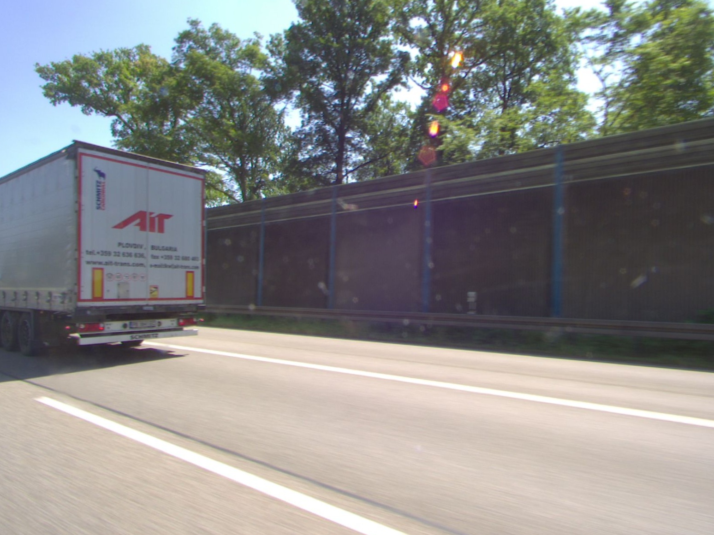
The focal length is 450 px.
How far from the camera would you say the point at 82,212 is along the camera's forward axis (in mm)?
8453

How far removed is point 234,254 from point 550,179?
44.9 feet

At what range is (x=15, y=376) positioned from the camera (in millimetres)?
8033

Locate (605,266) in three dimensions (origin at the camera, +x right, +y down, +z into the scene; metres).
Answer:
(6.05, -0.03, 10.59)

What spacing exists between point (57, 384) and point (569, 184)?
37.7ft

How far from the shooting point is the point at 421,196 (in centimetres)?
1431

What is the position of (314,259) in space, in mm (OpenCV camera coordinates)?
(-1547, -273, 17116)

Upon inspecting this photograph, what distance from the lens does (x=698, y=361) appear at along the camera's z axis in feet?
27.3

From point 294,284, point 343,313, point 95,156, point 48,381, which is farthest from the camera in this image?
point 294,284

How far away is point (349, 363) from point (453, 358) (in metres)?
2.21

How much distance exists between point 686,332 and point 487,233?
18.1 ft

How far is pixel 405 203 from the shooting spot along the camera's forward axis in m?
14.7

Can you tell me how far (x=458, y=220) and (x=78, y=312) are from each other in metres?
9.54

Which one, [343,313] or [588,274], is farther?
[343,313]

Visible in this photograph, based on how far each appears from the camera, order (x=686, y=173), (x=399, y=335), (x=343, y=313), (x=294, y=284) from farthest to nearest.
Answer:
(x=294, y=284)
(x=343, y=313)
(x=399, y=335)
(x=686, y=173)

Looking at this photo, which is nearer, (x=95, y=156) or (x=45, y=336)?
(x=95, y=156)

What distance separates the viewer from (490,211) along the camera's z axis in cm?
1265

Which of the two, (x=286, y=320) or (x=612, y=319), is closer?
(x=612, y=319)

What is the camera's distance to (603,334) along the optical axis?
366 inches

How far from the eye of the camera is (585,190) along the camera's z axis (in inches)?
434

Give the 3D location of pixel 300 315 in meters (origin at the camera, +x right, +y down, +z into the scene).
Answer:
(-1.87, 1.56, 15.43)

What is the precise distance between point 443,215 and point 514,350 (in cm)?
491

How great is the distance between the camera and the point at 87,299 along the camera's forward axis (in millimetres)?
8413
